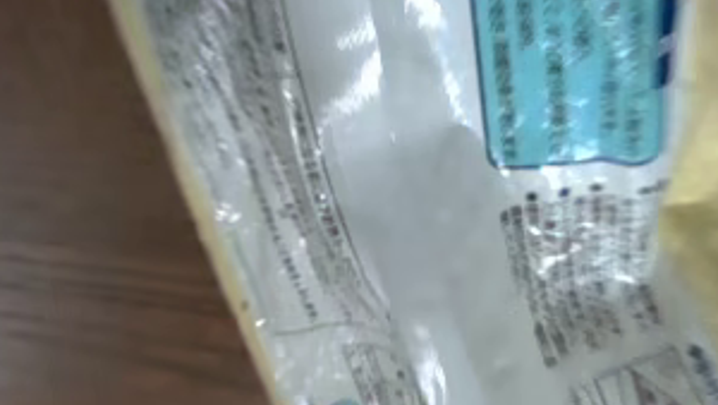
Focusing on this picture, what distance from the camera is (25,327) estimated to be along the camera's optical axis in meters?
0.21

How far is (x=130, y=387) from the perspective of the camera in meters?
0.21

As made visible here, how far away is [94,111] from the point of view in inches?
7.37

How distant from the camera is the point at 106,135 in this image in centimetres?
18.9

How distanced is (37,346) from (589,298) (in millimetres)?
144

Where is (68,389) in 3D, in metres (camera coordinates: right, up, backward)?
(-0.078, -0.051, -0.216)

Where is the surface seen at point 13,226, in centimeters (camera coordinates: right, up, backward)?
(-8.6, -0.6, -20.1)

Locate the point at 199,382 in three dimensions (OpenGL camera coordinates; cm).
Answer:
(-4.2, -4.8, -21.0)

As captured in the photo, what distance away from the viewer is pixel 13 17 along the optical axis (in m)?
0.18

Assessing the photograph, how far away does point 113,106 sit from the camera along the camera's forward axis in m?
0.19

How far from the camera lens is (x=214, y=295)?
0.20 m

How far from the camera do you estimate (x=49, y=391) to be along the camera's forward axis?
218 millimetres

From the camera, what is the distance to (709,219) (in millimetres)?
169
